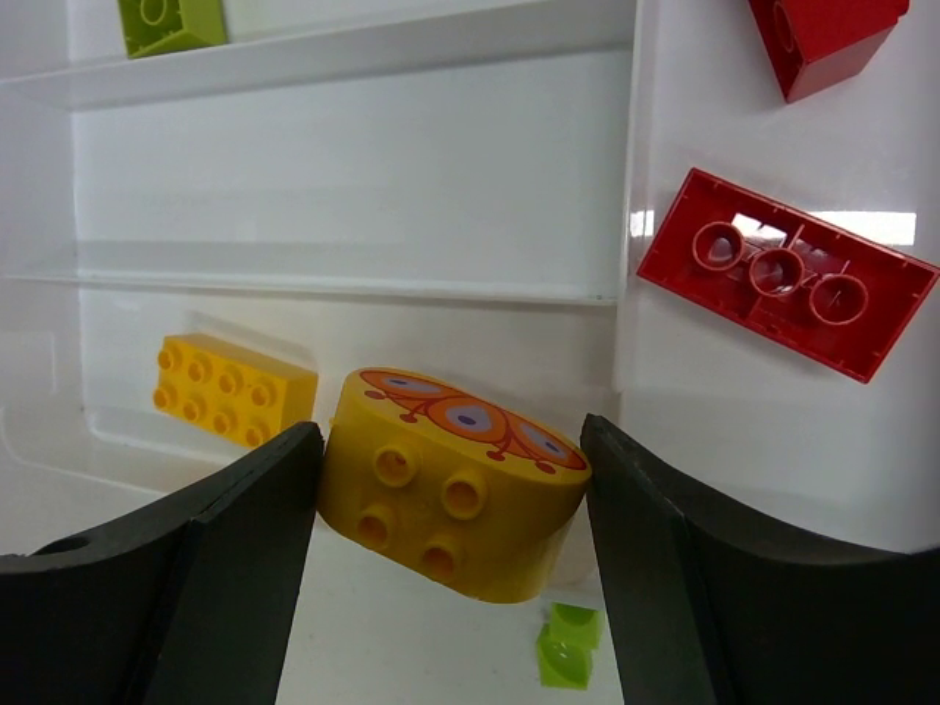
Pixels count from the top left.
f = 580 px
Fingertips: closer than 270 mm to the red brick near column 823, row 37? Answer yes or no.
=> yes
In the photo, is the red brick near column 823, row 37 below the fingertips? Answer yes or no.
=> no
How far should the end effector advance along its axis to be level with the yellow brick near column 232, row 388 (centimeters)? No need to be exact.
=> 5 cm
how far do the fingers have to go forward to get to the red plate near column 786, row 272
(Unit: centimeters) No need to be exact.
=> 3 cm
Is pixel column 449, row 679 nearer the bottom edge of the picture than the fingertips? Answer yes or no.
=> yes
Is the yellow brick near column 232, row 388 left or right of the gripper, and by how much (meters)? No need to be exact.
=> left: 0.08 m
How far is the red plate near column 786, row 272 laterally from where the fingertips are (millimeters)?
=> right: 87 mm
